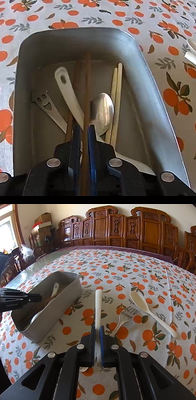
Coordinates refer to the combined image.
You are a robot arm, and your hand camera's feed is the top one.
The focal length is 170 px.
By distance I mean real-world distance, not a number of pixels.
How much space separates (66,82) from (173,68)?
166mm

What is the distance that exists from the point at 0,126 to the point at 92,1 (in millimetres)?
292

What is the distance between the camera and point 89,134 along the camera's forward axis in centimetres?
11.0

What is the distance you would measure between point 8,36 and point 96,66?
0.154 m

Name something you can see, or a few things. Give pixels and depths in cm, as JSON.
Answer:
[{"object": "long brown wooden chopstick", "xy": [88, 85], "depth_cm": 19.2}, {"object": "steel spoon", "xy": [101, 111], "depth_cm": 16.3}, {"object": "smiling cut-out", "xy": [45, 106], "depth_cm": 17.7}, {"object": "white plastic ladle handle", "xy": [67, 91], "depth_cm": 16.8}, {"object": "grey metal utensil tray", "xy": [155, 94], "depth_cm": 14.5}]

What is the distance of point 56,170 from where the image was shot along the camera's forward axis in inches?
2.93

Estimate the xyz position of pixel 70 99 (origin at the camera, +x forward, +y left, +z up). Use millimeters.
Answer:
(167, 28, -1)

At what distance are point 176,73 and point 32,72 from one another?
200mm

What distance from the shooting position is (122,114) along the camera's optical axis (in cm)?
18.5

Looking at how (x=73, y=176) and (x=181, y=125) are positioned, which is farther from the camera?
(x=181, y=125)

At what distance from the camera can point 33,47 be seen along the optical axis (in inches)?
6.45

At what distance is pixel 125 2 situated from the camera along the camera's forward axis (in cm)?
32.5

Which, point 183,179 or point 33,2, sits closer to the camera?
point 183,179

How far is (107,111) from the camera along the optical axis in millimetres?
161

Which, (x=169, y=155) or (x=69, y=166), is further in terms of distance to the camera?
(x=169, y=155)

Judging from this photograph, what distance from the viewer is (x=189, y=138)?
18.1cm

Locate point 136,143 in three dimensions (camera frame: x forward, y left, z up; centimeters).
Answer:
(17.0, -4.1, -4.8)

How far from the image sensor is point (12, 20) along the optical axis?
250mm
